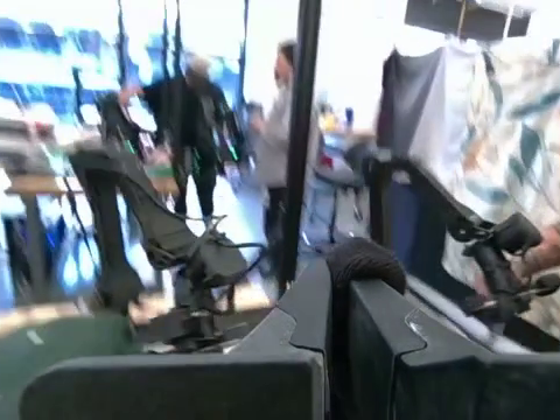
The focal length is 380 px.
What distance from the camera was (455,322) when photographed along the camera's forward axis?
251.0 centimetres

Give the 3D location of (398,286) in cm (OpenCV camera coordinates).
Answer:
(3.0, 1.9, 9.2)

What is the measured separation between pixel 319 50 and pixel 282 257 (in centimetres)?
41.2

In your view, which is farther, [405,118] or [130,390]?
[405,118]

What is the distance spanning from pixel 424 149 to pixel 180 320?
2.383 m

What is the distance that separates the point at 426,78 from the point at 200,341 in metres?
2.455

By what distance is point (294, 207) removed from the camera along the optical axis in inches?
30.39

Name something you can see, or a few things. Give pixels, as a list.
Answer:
- office chair (335, 177)

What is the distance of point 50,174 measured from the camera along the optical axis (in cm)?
179.8

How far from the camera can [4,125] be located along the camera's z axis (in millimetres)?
1850

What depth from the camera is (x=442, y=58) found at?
2.301 metres

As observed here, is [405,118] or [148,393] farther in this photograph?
[405,118]

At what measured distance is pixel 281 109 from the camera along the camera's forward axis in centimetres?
215.9

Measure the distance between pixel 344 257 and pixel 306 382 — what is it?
0.206ft

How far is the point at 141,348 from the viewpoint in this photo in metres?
0.554

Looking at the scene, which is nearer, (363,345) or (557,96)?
(363,345)

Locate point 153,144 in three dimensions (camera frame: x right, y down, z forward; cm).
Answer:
(-75.6, -39.5, 231.4)

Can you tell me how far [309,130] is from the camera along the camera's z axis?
712 mm
